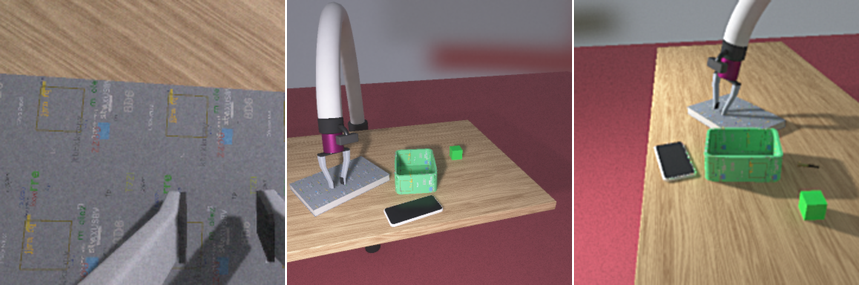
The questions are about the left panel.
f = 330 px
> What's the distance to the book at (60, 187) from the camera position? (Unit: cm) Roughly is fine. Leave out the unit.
14
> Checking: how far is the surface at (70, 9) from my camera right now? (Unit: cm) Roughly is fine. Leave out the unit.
16
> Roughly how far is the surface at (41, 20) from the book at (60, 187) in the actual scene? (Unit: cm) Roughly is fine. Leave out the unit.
8
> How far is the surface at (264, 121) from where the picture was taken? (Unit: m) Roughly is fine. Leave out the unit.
0.14
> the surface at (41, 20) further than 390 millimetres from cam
no
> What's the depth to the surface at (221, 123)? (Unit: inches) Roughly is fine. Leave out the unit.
6
